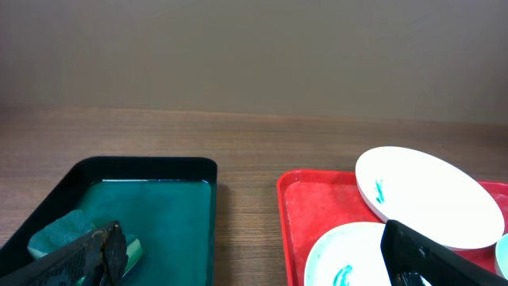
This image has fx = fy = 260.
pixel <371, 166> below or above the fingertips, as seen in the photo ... above
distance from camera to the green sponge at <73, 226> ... 0.24 m
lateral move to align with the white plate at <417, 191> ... 0.25 m right
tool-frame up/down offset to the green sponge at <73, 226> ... 0.11 m down
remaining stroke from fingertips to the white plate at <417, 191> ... 0.25 m
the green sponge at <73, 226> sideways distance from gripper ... 0.17 m left
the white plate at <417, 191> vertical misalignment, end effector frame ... 0.16 m down
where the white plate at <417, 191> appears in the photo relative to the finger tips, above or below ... above
